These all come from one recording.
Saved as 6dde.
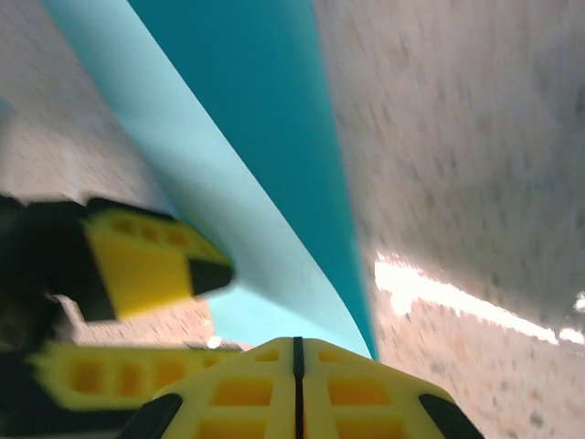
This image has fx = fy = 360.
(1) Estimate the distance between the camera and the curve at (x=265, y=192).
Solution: Around 142 mm
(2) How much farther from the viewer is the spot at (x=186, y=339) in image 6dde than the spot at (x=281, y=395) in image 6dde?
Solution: Around 157 mm
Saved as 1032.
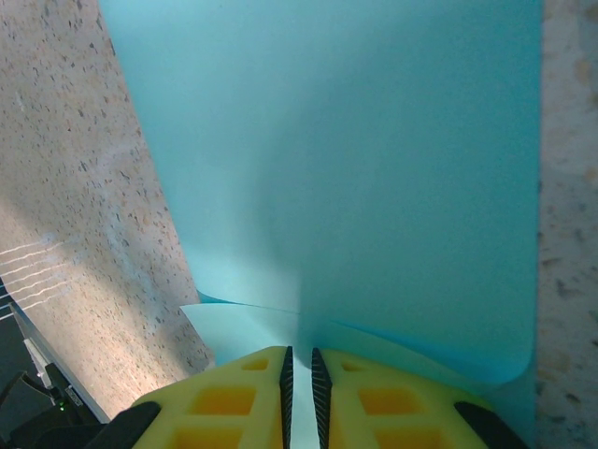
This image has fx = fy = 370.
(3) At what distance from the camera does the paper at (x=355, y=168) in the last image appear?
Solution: Around 66 mm
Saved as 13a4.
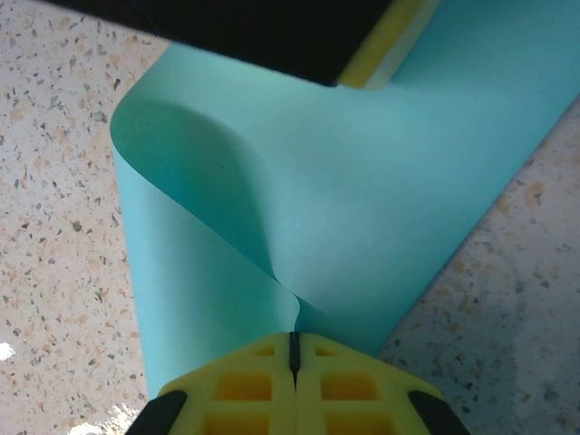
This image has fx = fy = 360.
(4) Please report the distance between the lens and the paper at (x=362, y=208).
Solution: Around 90 mm
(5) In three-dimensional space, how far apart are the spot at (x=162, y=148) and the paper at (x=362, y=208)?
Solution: Around 61 mm
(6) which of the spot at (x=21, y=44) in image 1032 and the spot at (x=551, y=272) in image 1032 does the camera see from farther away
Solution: The spot at (x=21, y=44) in image 1032
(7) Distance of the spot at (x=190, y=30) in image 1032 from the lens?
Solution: Around 82 mm
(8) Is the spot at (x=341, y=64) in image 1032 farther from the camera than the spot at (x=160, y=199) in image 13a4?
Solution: No
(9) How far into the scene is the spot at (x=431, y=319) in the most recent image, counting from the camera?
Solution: Around 87 mm
